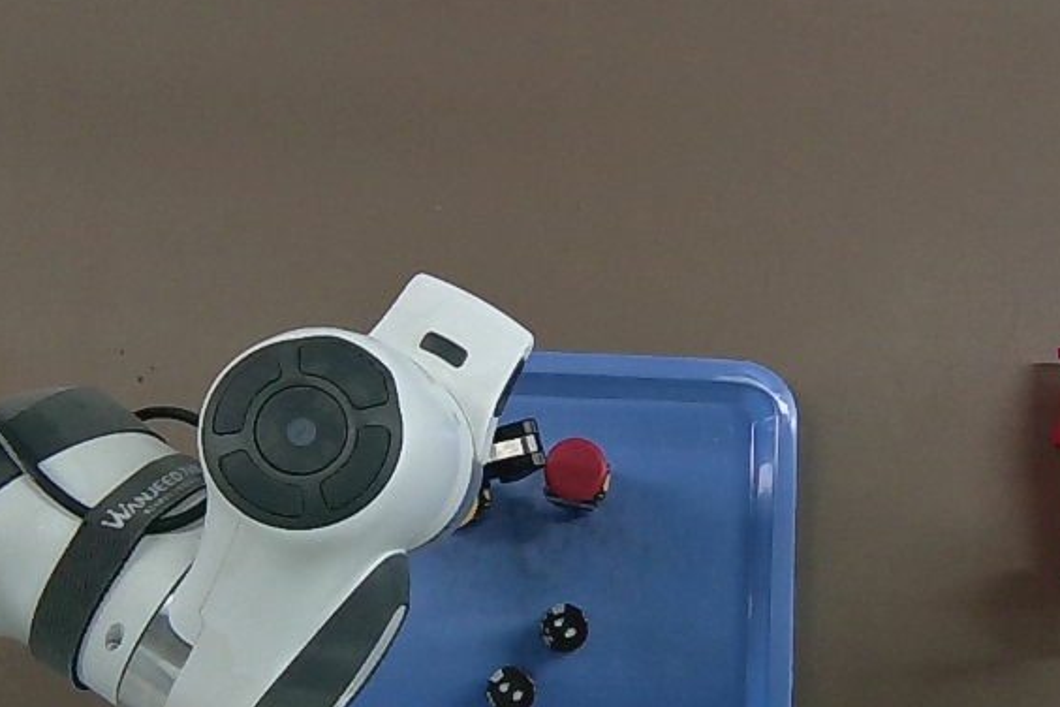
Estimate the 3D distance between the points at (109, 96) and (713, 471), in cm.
48.7
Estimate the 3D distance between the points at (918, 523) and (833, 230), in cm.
20.8
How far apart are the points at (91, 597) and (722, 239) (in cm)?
53.8
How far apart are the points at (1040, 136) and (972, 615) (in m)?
0.333
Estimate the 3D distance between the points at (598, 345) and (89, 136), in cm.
37.9
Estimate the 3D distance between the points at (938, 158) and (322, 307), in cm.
43.5
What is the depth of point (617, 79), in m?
0.889
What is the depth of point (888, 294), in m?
0.876
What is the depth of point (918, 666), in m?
0.845
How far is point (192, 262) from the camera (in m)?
0.879
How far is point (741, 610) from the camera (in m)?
0.845
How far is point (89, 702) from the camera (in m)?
0.843
